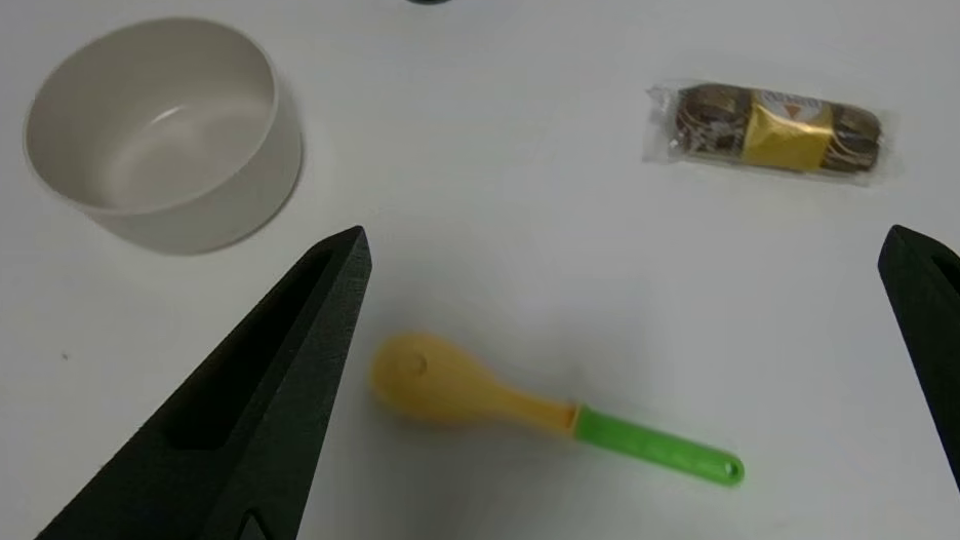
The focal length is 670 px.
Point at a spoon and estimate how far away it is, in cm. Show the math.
Location: (540, 411)
Edges: (372, 364), (734, 455)
Span in pixels = √((734 - 372)² + (455 - 364)²) = 373 px
Physical span ≈ 16.6 cm
Distance = focal length · physical span / span in pixels = 670 · 16.6 / 373 = 29.8 cm
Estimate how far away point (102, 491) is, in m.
0.071
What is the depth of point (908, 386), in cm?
31.9
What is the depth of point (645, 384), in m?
0.314
